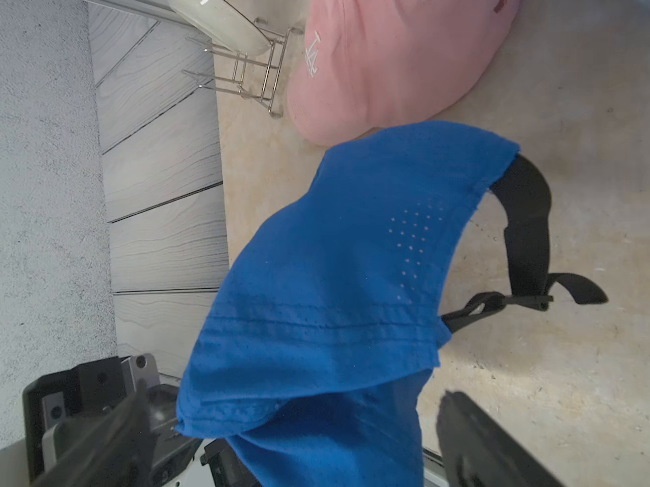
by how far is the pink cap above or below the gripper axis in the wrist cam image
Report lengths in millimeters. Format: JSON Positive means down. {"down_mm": -99}
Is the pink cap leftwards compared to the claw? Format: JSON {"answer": false}
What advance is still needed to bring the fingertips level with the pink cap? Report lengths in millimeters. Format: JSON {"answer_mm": 229}
